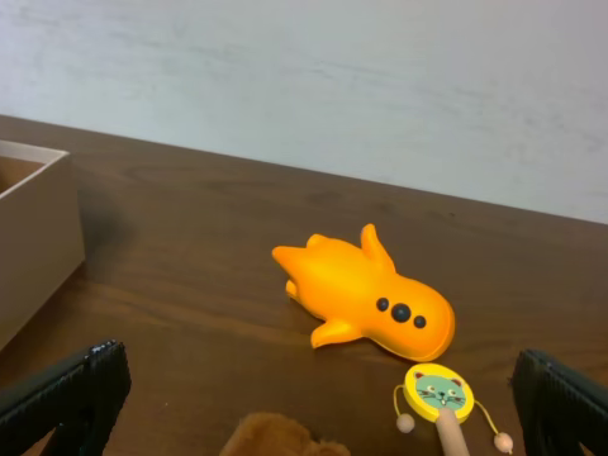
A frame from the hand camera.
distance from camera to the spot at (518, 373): 0.09 metres
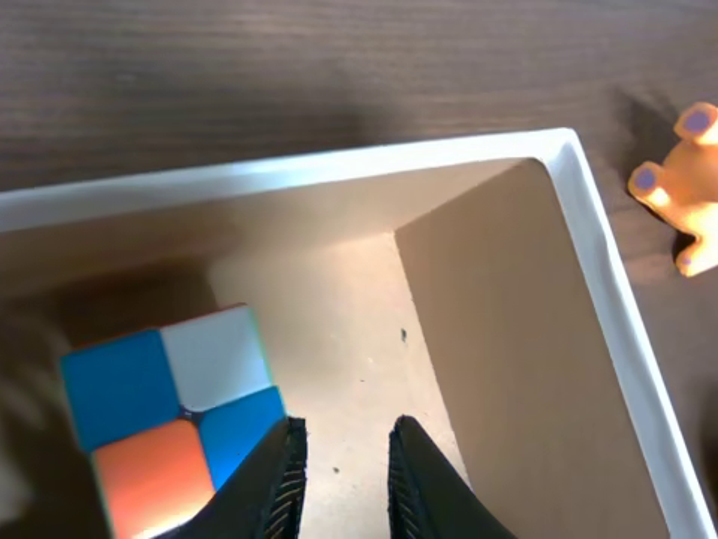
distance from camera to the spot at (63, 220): 0.08 metres
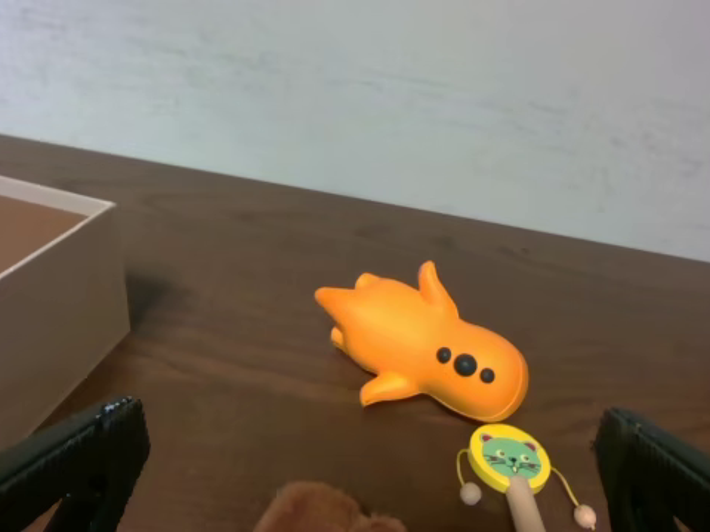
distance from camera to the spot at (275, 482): 0.27 metres
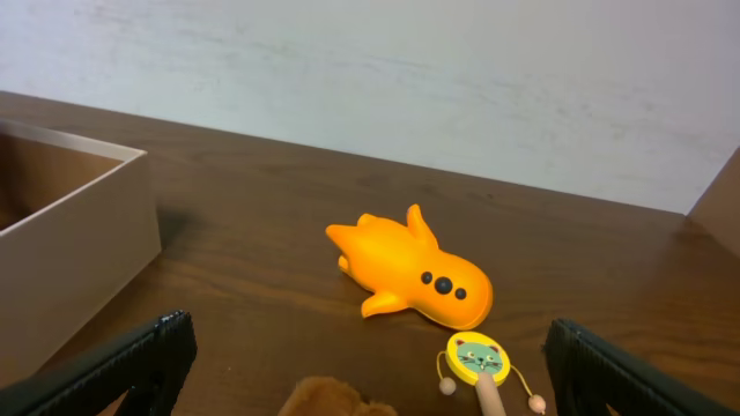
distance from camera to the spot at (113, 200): 0.28 metres
